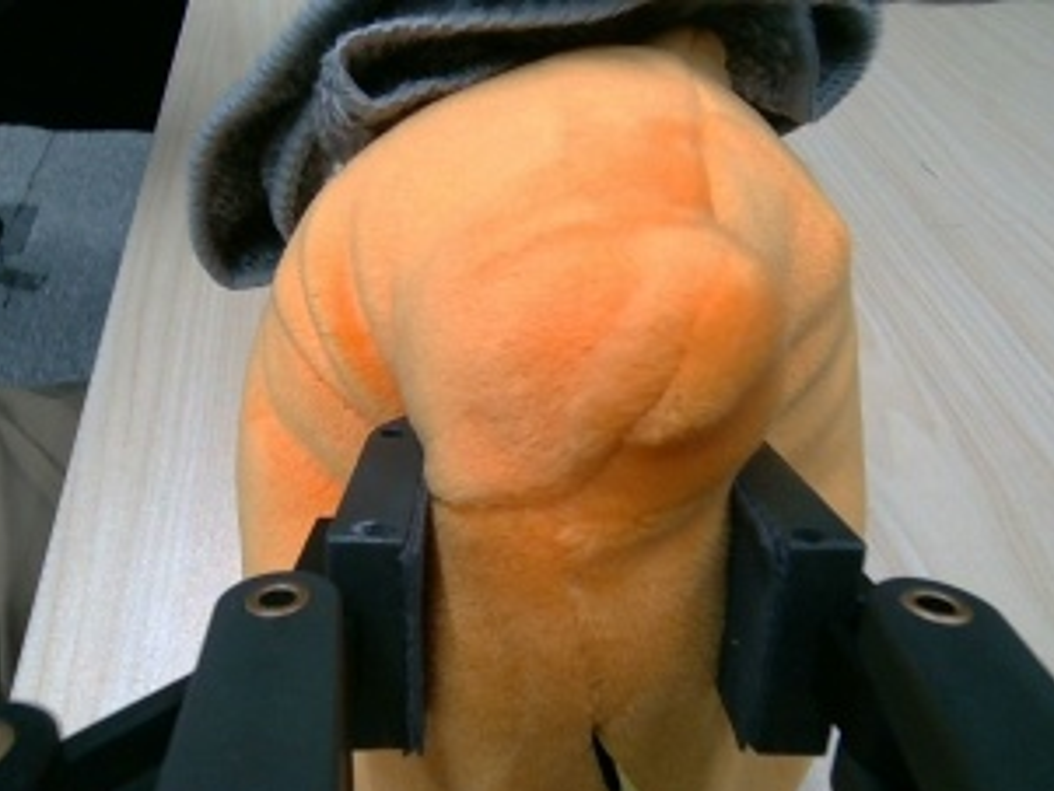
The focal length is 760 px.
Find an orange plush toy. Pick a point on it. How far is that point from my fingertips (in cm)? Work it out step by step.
Where the fingertips would meet: at (543, 464), depth ≈ 11.2 cm
Orange plush toy: at (516, 187), depth ≈ 8.1 cm
Ahead = object depth - fingertip depth = 8.1 - 11.2 = -3.1 cm
Right of the fingertips ≈ -0.5 cm
Down from the fingertips ≈ -3.1 cm
Straight-line distance = √(ahead² + right² + down²) = √((-3.1)² + (-0.5)² + (-3.1)²) = 4.4 cm
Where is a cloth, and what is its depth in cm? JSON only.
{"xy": [372, 57], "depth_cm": 12.8}
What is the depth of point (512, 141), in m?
0.084
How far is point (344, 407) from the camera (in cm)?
9.5
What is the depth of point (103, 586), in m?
0.187
